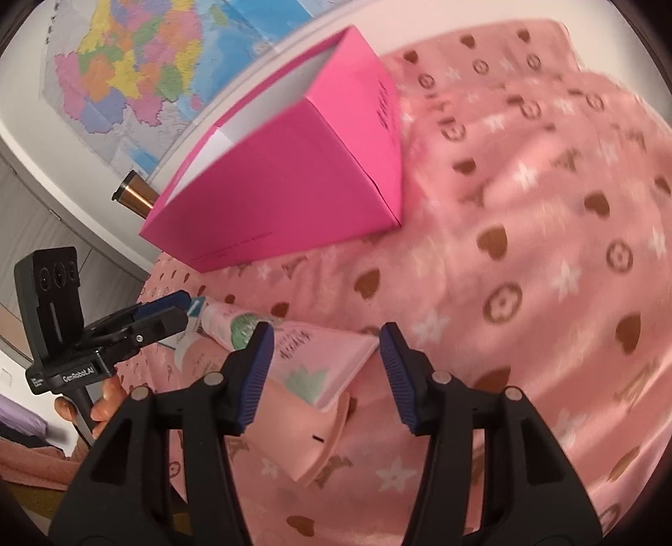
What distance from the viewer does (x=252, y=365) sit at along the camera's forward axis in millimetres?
84

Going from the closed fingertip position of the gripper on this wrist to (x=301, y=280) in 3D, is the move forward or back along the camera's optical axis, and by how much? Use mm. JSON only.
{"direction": "forward", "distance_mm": 69}

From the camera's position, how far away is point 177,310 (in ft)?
0.513

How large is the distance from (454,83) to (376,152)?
0.211 m

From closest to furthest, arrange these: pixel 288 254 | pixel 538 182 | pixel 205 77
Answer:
pixel 538 182 < pixel 288 254 < pixel 205 77

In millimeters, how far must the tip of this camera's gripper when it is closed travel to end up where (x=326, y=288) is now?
51

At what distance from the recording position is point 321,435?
11.4cm

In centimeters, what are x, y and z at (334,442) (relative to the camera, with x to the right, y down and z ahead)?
(0.4, 9.1, 10.8)

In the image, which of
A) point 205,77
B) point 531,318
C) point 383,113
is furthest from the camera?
point 205,77

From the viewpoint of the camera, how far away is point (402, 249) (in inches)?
5.87

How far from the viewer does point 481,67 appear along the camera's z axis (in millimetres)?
201

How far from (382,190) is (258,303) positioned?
0.457 ft

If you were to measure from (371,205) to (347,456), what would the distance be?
0.143 m

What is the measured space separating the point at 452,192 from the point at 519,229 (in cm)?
5.4

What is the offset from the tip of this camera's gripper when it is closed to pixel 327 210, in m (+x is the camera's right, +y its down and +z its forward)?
(0.000, -0.071, 0.036)

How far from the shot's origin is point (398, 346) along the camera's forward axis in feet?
0.311

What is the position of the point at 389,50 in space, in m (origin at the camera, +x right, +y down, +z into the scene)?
(0.084, -0.282, 0.248)

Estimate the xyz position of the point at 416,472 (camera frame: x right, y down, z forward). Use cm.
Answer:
(4.0, 9.2, 8.1)

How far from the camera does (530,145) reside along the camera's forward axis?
124 mm

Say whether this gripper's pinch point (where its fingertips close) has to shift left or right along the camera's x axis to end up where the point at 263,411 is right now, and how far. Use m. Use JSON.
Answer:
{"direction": "left", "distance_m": 0.038}

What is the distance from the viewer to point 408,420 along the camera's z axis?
0.225 feet

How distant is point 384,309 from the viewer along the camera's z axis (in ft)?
0.460

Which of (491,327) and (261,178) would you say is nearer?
(491,327)

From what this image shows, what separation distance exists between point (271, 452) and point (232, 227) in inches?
6.76

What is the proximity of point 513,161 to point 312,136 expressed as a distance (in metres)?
0.132

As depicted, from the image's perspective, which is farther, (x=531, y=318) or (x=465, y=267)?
(x=465, y=267)

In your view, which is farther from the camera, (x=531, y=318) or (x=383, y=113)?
(x=383, y=113)
